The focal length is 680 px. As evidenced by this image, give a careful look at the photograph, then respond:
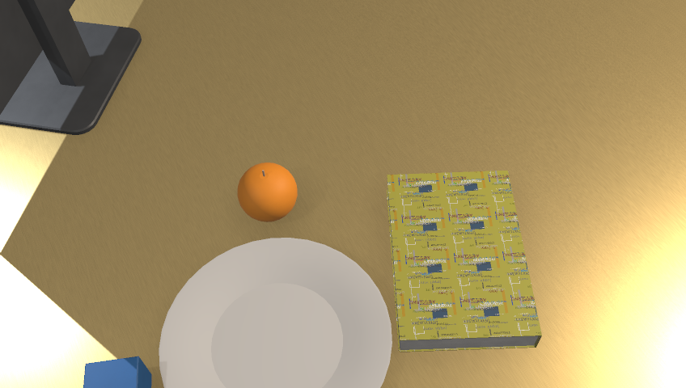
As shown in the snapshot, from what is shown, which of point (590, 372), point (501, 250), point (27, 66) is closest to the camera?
point (590, 372)

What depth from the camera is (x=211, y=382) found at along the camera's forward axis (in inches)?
29.26

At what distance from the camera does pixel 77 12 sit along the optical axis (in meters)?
1.120

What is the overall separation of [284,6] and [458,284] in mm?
577

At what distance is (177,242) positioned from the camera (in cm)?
85.7

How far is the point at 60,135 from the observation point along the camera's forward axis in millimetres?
966

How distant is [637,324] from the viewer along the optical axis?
30.52 inches

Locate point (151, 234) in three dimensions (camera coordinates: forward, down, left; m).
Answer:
(0.865, 0.051, 0.242)

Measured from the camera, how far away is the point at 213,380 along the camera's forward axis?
0.746 metres

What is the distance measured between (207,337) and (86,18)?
0.616m

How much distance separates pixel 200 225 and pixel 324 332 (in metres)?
0.221

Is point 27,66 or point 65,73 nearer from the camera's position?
point 27,66

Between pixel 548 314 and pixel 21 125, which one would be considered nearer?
pixel 548 314

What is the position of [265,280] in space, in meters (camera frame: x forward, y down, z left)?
(0.816, 0.103, 0.092)

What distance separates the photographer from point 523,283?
0.773 meters

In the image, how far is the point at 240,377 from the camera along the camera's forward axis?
0.749 metres

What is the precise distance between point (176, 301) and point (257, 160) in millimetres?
233

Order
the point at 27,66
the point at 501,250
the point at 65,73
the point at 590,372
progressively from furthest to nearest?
the point at 65,73, the point at 27,66, the point at 501,250, the point at 590,372

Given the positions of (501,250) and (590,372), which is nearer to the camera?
(590,372)

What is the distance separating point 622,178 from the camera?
89.4 centimetres

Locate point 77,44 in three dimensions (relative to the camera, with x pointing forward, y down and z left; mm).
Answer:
(993, -218, 386)

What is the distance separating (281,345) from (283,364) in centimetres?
2.3

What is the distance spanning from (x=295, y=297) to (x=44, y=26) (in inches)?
19.71
